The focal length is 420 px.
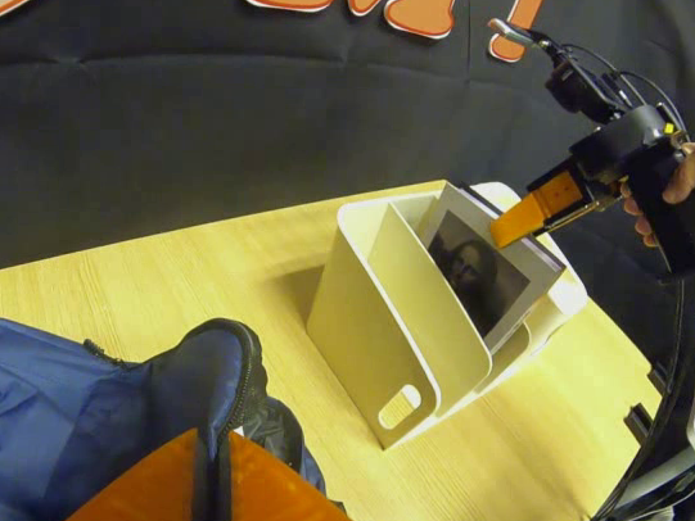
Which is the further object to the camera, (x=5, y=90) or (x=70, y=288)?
(x=70, y=288)

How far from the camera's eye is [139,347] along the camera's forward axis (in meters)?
0.446

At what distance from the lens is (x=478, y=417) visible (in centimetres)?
53.5

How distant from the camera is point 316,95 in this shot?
52.8 centimetres

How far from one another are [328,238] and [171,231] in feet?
0.857

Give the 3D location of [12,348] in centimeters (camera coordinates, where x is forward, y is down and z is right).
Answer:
(27.9, 9.6, -30.4)

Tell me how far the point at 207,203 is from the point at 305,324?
24.8 centimetres

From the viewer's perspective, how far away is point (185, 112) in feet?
1.406

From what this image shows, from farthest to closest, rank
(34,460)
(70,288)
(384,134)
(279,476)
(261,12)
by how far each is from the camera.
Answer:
(384,134)
(70,288)
(261,12)
(34,460)
(279,476)

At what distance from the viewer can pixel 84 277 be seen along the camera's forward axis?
0.482m

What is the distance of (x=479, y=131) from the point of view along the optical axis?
0.886 meters

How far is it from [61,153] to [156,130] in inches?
4.64

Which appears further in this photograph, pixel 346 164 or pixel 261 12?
pixel 346 164

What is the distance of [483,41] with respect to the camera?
24.97 inches

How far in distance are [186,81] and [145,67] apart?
0.177 feet

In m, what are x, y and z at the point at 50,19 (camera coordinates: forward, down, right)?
(0.242, -0.264, -0.241)

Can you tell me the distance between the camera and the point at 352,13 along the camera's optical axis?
0.435 m

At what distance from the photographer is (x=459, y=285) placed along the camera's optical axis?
469mm

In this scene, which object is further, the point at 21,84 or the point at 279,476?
the point at 21,84

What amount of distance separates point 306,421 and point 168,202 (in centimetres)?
38.4

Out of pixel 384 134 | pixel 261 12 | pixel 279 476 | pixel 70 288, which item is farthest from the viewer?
pixel 384 134

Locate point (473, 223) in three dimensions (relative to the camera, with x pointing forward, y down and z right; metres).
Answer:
(0.441, -0.045, 0.142)

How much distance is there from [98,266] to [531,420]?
0.713 meters
